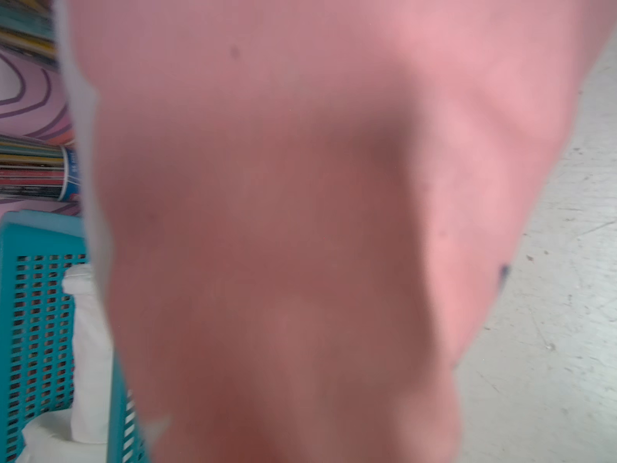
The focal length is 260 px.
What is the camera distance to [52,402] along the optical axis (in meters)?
0.348

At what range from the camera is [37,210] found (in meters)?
0.305

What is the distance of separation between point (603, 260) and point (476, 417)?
128 millimetres

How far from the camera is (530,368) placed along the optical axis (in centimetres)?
17.2

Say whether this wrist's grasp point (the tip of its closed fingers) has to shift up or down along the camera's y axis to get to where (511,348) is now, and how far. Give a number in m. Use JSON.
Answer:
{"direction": "down", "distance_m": 0.027}

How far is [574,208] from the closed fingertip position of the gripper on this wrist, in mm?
191

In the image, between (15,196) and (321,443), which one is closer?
(321,443)

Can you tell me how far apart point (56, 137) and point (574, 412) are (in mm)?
564

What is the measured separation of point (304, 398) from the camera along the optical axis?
4.03 inches

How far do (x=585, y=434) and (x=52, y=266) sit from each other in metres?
0.538

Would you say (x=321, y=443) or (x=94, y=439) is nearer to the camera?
(x=321, y=443)

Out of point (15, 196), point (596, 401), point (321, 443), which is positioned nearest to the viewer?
point (321, 443)

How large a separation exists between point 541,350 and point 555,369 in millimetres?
13

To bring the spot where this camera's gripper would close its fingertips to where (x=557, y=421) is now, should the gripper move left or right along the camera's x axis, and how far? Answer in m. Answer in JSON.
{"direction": "right", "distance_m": 0.160}

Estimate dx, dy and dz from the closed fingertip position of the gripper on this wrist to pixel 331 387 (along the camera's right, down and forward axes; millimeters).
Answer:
(8, 12, 14)

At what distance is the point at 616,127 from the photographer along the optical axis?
15.2 centimetres

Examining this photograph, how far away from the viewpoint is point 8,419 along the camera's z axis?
0.318m

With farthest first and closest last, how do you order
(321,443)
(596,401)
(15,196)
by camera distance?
(15,196)
(596,401)
(321,443)

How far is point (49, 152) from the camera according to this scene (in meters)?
0.298

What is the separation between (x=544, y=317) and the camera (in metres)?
0.169

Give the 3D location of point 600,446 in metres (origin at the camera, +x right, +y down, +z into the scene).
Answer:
(0.181, 0.125, 0.158)

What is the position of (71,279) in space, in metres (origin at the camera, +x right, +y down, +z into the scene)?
(-0.224, 0.042, 0.248)

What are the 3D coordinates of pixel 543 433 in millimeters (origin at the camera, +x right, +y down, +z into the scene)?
(156, 125, 169)

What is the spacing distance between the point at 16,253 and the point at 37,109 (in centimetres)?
16.1

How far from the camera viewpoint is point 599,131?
0.155 metres

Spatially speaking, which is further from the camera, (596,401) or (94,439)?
(94,439)

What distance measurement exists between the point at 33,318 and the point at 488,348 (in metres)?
0.492
